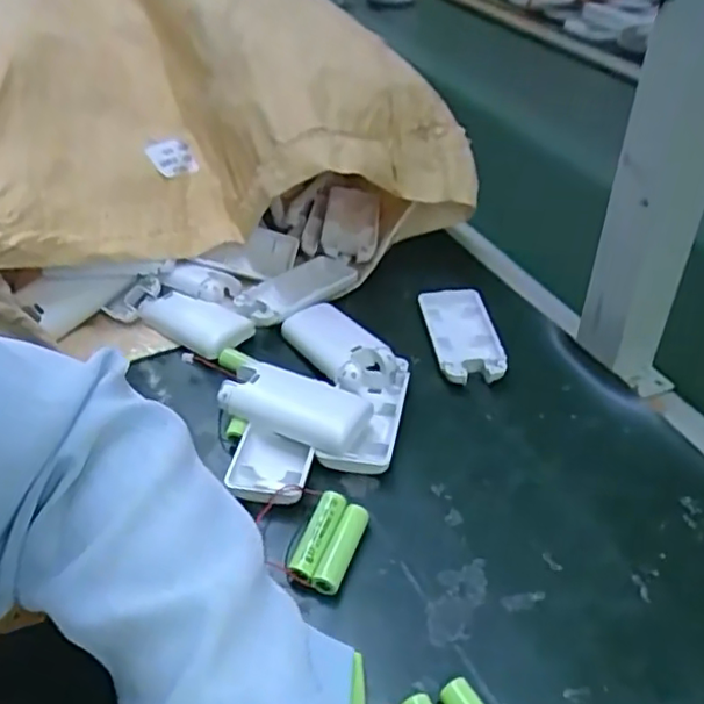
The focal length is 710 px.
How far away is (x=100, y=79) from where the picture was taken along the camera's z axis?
0.539 m

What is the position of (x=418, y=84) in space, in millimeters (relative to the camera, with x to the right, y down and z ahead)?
(50, -201, 532)

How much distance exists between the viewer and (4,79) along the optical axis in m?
0.485

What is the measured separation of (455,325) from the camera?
515 millimetres

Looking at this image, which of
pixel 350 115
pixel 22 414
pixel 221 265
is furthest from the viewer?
pixel 221 265

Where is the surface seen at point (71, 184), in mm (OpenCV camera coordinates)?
(-197, -118, 497)

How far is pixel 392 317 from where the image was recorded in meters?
0.534

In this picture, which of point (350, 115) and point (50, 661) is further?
point (350, 115)

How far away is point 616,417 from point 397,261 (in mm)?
216

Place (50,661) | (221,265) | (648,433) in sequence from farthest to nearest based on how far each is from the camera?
(221,265)
(648,433)
(50,661)

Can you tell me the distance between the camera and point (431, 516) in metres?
0.396

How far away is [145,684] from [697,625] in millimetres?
258

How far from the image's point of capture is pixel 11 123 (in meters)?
0.480

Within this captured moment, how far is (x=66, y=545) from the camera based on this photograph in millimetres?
272

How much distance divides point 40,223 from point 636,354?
1.328 feet

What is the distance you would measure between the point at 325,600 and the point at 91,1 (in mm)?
525

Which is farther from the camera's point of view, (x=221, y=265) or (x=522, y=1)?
(x=522, y=1)

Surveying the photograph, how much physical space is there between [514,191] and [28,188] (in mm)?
424

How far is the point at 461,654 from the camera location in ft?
1.102

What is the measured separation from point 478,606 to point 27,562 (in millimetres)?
210

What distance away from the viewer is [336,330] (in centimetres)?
49.6

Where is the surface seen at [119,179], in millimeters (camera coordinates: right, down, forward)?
(-172, -127, 524)

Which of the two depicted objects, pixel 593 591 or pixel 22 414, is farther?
pixel 593 591
